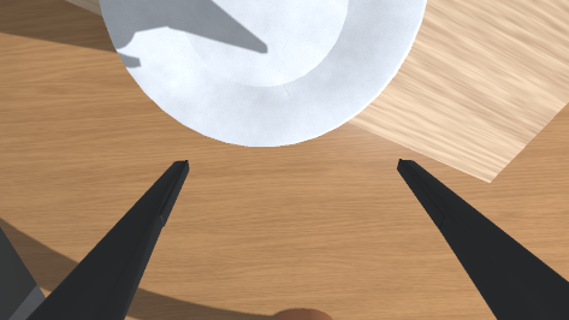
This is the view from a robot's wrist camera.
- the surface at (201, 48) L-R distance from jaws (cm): left: 6.4
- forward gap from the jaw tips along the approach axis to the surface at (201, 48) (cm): 11.4
